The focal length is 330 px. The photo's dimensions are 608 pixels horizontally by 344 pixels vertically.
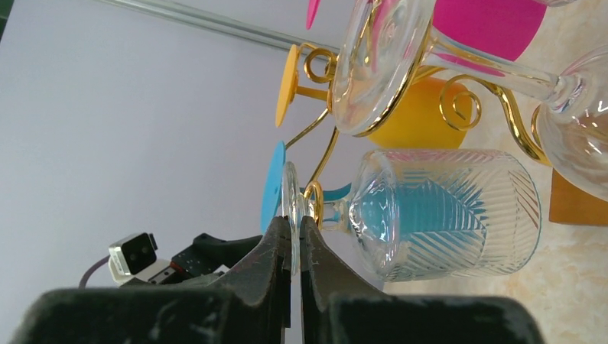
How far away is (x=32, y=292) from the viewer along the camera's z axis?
0.661 meters

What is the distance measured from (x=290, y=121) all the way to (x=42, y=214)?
1.878 feet

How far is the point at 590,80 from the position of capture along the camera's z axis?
12.2 cm

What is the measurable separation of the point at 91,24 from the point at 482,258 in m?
0.908

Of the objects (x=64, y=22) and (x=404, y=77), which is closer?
(x=404, y=77)

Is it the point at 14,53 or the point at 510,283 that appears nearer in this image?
the point at 510,283

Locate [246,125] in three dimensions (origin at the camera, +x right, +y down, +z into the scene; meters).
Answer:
(-0.137, -0.111, 0.796)

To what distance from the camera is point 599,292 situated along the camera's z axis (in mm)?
327

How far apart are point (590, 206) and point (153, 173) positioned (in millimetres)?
751

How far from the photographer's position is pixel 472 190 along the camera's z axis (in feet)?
0.445

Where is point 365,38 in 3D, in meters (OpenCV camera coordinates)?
(0.023, -0.051, 0.126)

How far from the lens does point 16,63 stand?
27.84 inches

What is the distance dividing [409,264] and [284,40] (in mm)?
782

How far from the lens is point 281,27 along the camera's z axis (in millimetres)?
798

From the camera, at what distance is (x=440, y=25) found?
252mm

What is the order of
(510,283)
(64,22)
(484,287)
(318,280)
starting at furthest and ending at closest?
(64,22) → (484,287) → (510,283) → (318,280)

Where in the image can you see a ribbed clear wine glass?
(447, 212)

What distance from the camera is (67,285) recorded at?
0.677 m
